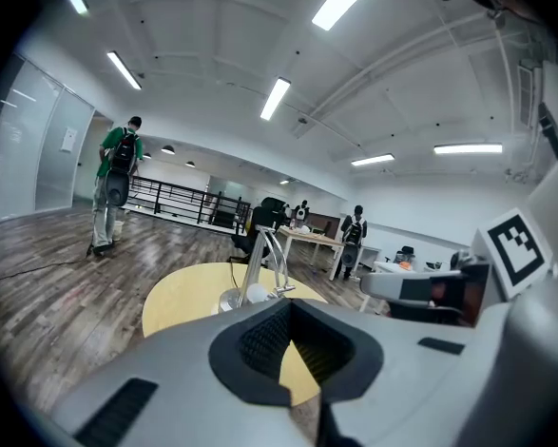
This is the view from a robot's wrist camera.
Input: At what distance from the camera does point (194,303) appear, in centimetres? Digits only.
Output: 34.0
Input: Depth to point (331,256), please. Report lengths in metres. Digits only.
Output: 4.442
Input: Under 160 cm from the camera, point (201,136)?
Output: No
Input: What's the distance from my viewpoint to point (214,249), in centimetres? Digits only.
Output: 254.2
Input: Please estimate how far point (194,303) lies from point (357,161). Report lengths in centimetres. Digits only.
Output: 398.6
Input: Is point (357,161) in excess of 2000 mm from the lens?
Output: Yes
